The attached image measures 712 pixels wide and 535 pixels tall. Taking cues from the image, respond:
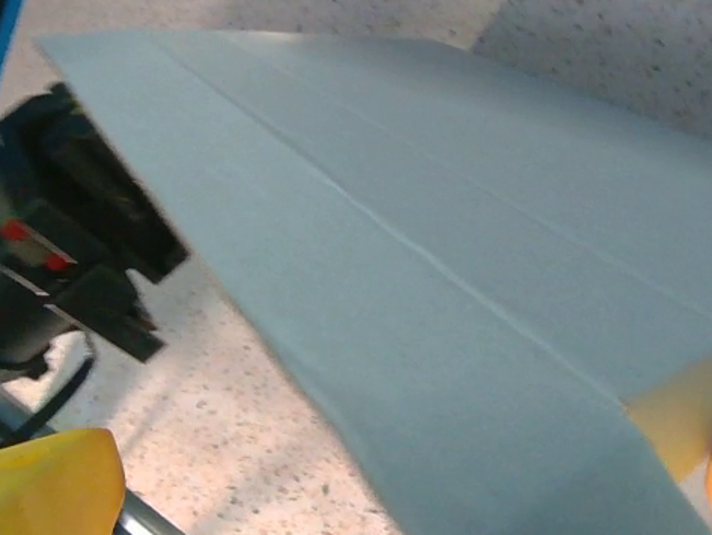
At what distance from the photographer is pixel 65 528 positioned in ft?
0.28

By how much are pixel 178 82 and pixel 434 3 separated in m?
0.18

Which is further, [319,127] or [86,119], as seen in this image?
[86,119]

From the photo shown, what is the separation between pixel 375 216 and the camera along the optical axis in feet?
0.36

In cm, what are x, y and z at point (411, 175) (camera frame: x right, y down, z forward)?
(1.2, -1.9, 12.2)

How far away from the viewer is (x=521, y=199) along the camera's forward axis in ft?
0.38

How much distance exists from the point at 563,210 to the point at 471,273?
0.03 metres

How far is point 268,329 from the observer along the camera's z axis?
8.7 cm

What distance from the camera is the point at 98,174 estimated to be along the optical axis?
18.9cm

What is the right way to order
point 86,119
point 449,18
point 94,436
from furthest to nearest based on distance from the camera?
point 449,18
point 86,119
point 94,436

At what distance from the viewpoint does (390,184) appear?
0.388 ft

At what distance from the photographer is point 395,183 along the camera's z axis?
119 millimetres

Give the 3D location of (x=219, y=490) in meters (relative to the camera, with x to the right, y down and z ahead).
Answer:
(-0.074, 0.120, 0.331)

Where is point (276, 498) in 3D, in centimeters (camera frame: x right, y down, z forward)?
(-4.0, 11.6, 30.7)

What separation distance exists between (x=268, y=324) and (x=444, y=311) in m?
0.03

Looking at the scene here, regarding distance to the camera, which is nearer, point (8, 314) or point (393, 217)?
point (393, 217)

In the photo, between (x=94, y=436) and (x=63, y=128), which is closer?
(x=94, y=436)

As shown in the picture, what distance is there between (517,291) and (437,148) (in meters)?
0.05

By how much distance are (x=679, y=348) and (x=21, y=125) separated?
197 mm

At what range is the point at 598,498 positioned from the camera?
2.60 inches

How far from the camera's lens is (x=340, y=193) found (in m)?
0.12

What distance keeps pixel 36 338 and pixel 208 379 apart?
0.15 m

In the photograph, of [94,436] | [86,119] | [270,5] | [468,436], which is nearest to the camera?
[468,436]
